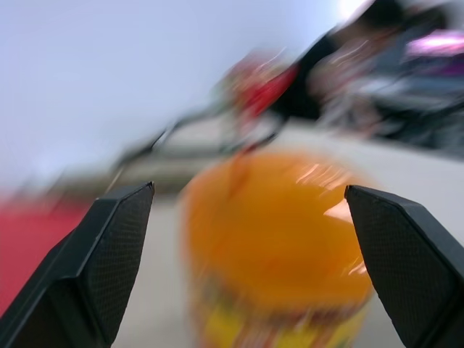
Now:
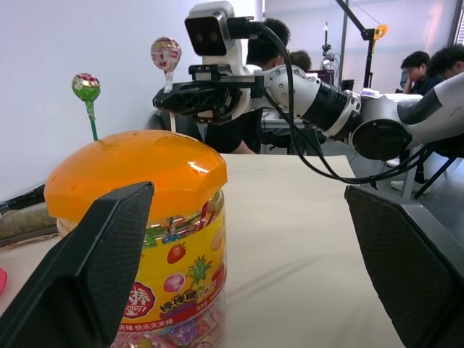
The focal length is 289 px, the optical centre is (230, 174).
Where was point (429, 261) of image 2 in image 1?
on the gripper
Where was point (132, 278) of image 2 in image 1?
on the gripper
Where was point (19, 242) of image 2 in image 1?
hidden
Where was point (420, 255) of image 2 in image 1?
on the gripper
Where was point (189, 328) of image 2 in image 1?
out of view
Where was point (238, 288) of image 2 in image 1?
hidden
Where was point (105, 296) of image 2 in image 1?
on the gripper
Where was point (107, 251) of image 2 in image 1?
on the gripper
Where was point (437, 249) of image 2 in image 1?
on the gripper
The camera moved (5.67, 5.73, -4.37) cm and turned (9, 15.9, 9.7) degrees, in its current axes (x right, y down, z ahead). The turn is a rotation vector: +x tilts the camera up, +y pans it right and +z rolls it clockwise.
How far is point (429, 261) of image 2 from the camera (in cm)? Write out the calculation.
In image 1: it moves with the camera, so can't triangulate
Depth by eye ~ 6.2 cm
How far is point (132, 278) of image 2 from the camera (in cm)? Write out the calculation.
In image 1: it moves with the camera, so can't triangulate
Depth by eye ~ 8.2 cm
